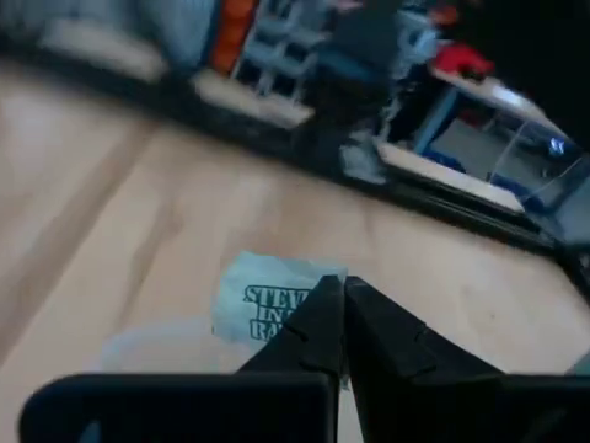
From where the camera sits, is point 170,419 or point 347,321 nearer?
point 170,419

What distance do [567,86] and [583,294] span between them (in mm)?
446

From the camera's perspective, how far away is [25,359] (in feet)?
0.638

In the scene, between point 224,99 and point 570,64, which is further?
point 224,99

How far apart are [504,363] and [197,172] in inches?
12.31

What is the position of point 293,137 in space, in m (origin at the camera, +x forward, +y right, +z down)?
(0.439, -0.002, -0.093)

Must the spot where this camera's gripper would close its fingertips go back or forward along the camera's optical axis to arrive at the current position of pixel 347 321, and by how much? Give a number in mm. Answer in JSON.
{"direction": "back", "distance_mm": 20}

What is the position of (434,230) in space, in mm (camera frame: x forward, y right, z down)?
(453, 160, 11)

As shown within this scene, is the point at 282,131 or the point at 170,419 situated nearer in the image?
the point at 170,419

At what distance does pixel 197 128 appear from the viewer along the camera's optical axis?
0.419 metres

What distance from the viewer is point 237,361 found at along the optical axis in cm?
23.8

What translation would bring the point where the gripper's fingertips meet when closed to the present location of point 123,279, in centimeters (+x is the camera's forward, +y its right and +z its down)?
(14.0, -11.9, 1.8)

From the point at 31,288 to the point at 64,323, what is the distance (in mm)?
30

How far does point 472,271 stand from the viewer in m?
0.419

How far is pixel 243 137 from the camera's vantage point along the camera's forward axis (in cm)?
42.4

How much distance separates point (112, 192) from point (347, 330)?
0.265 meters

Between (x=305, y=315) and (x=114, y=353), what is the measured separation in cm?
17.5

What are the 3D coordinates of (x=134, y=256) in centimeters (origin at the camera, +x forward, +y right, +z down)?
(26.7, -10.7, 2.3)

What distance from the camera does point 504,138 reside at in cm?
326.1

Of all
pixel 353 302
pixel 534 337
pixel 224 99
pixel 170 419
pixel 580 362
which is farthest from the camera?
pixel 224 99

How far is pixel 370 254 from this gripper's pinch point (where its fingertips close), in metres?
0.270

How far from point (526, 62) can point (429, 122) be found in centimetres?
219.7

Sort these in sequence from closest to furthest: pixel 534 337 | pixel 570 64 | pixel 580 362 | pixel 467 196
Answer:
pixel 570 64, pixel 580 362, pixel 534 337, pixel 467 196

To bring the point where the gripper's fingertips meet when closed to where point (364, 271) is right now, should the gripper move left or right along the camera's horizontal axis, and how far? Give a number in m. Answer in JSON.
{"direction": "right", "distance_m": 0.049}

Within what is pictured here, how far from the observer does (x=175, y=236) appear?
11.58 inches

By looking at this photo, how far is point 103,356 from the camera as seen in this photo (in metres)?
0.210

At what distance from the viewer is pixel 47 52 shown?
15.08 inches
